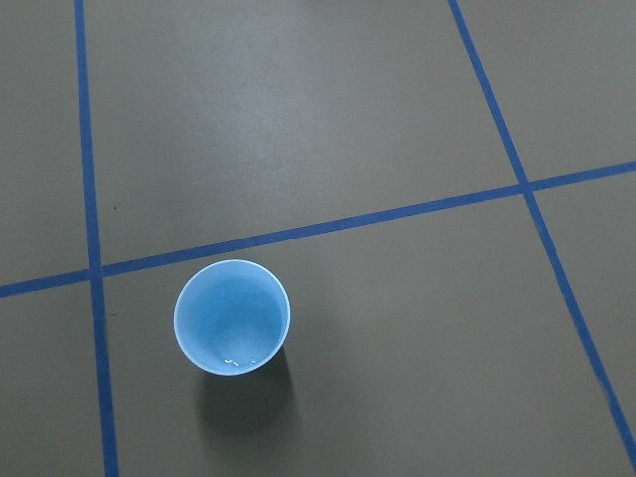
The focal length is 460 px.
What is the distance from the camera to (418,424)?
352 millimetres

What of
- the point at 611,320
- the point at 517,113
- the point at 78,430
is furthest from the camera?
the point at 517,113

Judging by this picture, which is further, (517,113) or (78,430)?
(517,113)

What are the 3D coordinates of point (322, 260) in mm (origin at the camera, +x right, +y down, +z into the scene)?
(4, 21, 393)

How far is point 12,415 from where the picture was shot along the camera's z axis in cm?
33.2

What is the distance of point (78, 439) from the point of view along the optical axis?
33.0cm

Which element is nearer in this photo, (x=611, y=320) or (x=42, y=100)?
(x=611, y=320)

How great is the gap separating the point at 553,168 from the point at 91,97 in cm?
44.6

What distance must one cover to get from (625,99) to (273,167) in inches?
14.91

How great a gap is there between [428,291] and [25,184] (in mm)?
360

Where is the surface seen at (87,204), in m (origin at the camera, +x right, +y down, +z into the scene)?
(-0.198, -0.028, 0.394)

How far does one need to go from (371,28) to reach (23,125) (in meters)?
0.354

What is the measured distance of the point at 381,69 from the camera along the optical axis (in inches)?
18.48

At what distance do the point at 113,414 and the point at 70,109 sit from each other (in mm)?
276

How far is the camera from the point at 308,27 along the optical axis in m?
0.481

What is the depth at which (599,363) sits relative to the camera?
1.249 ft

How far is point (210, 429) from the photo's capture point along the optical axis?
339 mm

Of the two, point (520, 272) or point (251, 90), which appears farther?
point (251, 90)

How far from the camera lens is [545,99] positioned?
47.3 centimetres

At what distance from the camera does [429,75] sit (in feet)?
1.548

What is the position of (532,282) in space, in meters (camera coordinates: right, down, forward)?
(0.187, 0.040, 0.401)

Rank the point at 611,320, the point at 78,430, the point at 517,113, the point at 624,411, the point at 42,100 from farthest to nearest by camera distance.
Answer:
the point at 517,113 > the point at 42,100 > the point at 611,320 > the point at 624,411 > the point at 78,430

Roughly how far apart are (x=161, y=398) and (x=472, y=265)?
27.7cm
